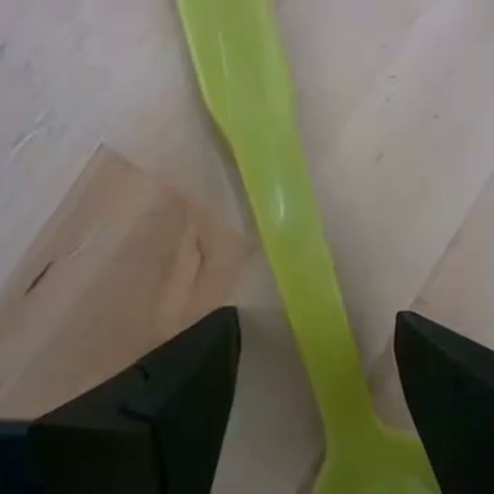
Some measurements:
1. What's the depth of the yellow brush located at (280, 206) in this frame? Give it in m.
0.109
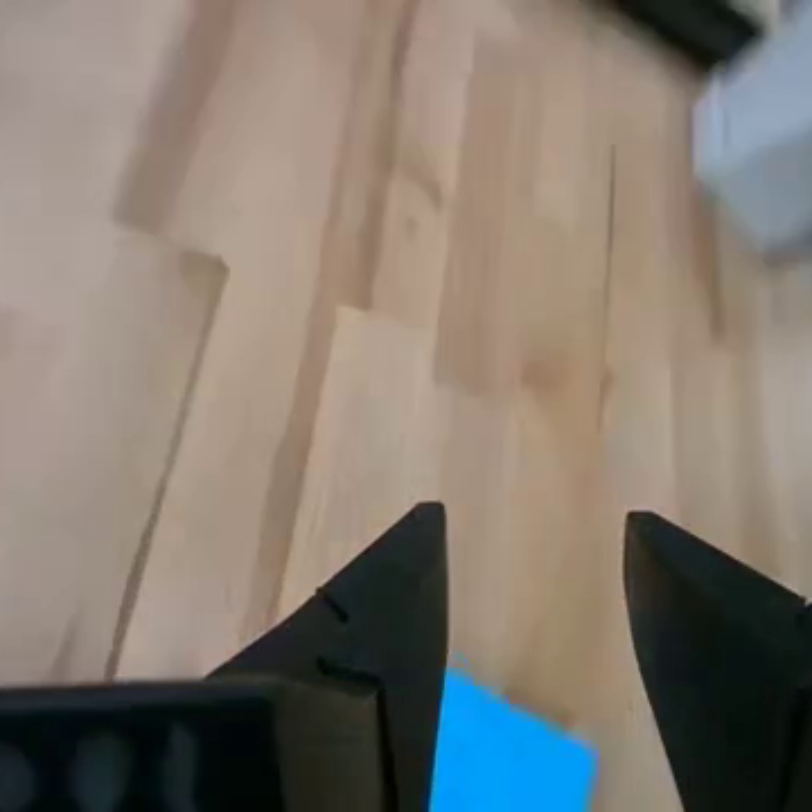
2. What's the depth of the sponge located at (508, 747) in this frame? Give it in m.
0.259
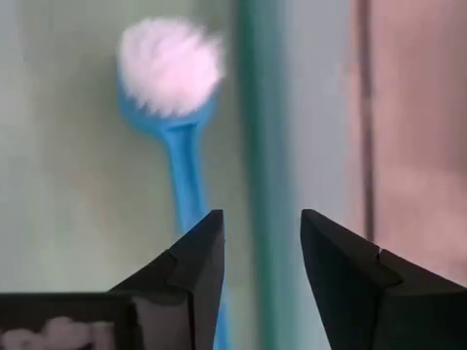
3. What's the depth of the blue brush located at (174, 117) in this frame? Give it in m.
0.122
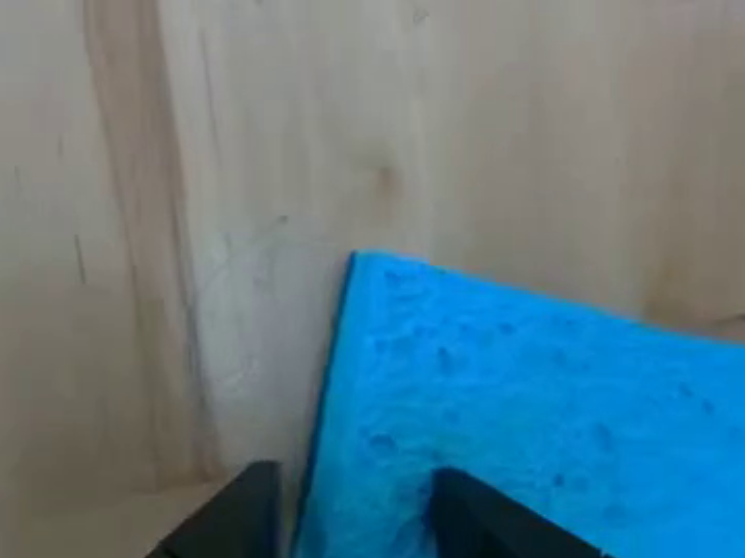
4. What's the depth of the blue sponge located at (575, 467) in this frame? Give it in m.
0.117
